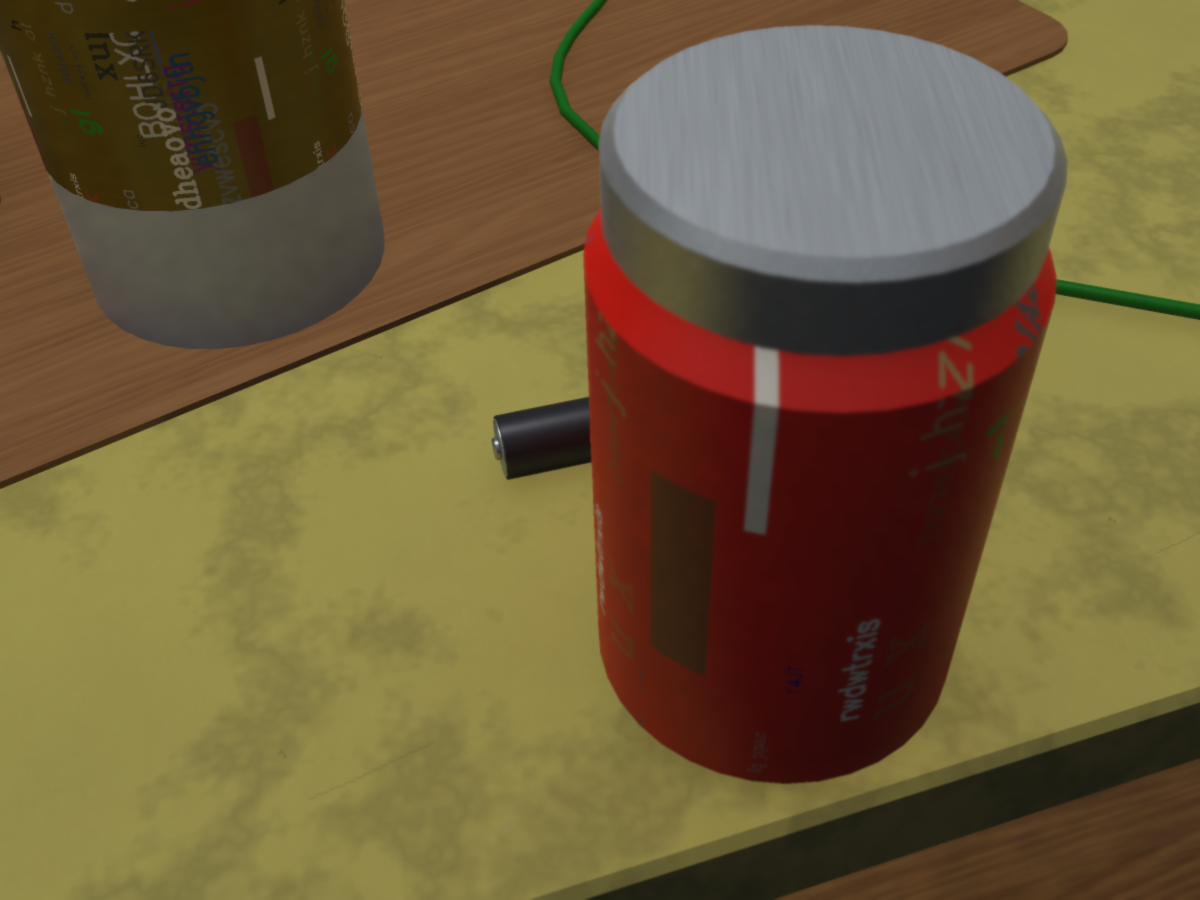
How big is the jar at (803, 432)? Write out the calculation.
Actual size ~ 12.2 cm
Opposite edges: (771, 782), (842, 26)
Size in pixels = sqrt((842 - 771)**2 + (782 - 26)**2) = 759 px
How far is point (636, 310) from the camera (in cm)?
16.8
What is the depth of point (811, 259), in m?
0.15
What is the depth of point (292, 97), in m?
0.28
